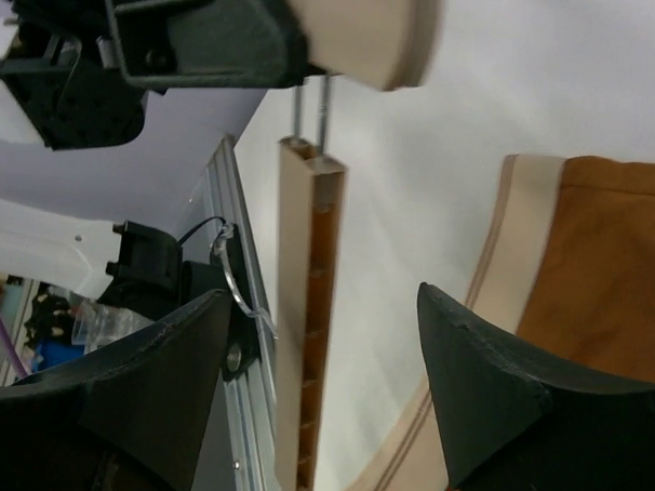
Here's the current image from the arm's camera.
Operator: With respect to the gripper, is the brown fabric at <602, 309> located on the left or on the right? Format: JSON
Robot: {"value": "right"}
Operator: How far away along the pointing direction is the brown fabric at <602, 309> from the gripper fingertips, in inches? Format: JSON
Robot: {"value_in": 0.8}
